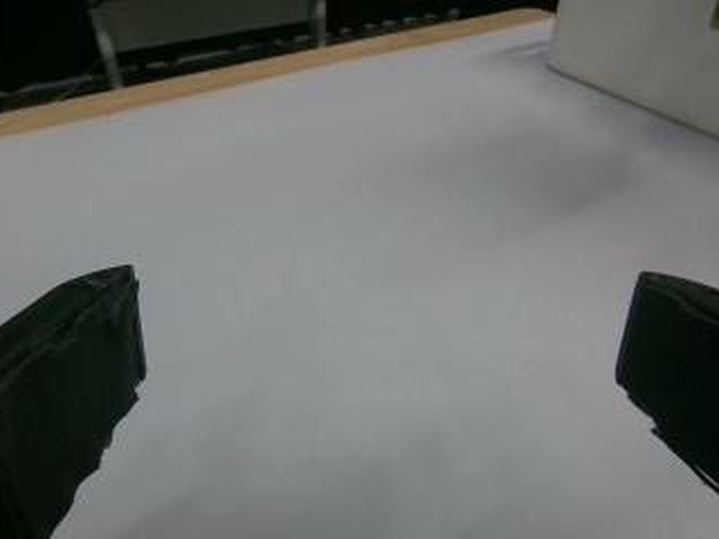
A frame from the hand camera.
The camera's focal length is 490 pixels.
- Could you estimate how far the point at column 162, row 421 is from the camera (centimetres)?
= 18.4
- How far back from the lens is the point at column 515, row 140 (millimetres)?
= 363
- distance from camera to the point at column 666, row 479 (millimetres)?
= 179
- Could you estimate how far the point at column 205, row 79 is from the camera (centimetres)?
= 47.9
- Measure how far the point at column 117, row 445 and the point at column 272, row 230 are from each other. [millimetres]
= 138
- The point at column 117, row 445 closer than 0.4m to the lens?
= Yes.
